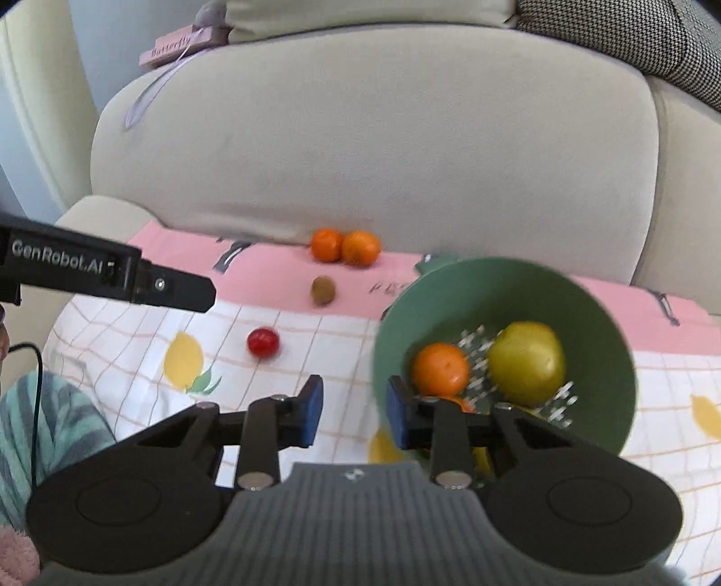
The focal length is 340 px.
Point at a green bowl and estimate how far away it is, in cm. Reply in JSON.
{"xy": [456, 295], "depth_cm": 27.4}
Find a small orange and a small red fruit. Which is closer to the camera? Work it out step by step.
Small orange: at (441, 369), depth ≈ 24.8 cm
Small red fruit: at (264, 342), depth ≈ 30.1 cm
Comparison: 24.8 < 30.1
Closer: small orange
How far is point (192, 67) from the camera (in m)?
0.37
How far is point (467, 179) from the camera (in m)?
0.34
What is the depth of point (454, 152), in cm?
33.3
